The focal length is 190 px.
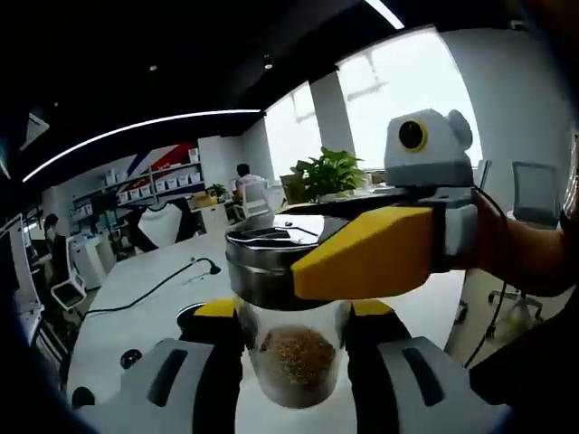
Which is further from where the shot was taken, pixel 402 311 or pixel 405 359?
pixel 402 311

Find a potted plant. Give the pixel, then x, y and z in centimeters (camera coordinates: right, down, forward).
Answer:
(330, 173), at (17.0, -20.6, 89.4)

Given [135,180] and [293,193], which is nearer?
[293,193]

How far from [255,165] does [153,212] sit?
14.072ft

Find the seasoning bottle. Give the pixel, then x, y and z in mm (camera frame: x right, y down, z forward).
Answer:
(291, 316), at (-1, 39, 65)

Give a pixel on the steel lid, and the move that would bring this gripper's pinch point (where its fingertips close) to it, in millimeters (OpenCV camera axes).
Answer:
(267, 267), offset (-7, -34, -65)

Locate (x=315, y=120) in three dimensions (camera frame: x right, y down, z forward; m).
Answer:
(0.345, -1.662, 3.025)

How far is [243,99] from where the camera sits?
341.0 cm

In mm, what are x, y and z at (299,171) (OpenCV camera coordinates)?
(24, -245, 1029)

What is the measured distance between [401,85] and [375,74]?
0.41 metres

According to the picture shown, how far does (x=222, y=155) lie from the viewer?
4939 mm

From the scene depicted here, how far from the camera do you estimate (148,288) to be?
465 millimetres

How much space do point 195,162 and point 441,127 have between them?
5.35 metres

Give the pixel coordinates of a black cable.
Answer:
[156, 287]

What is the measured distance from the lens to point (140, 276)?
558mm

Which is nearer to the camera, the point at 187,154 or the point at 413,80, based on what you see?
the point at 413,80

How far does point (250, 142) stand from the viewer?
4.97 metres

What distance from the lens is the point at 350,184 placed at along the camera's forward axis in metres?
0.92

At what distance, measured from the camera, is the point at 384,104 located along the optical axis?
78.66 inches

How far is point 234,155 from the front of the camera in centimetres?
516.3

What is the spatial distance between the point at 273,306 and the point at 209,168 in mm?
5383
